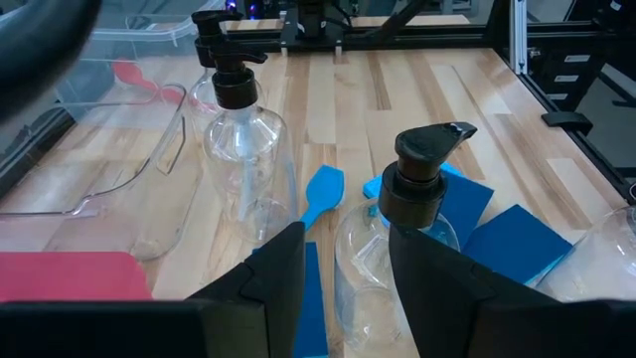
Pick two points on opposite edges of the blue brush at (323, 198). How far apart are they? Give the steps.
Physical span ≈ 3.6 cm
Opposite edges: (306, 195), (340, 202)
Apparent span = sqrt((340 - 306)^2 + (202 - 195)^2) = 35 px
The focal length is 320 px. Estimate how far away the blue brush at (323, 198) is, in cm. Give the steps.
Depth = focal length * physical span / apparent span = 320 * 3.6 / 35 = 32.9 cm
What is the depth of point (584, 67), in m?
0.620
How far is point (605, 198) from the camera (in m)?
0.345
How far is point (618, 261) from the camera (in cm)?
21.5
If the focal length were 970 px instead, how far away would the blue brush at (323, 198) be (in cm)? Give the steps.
Depth = focal length * physical span / apparent span = 970 * 3.6 / 35 = 99.8 cm
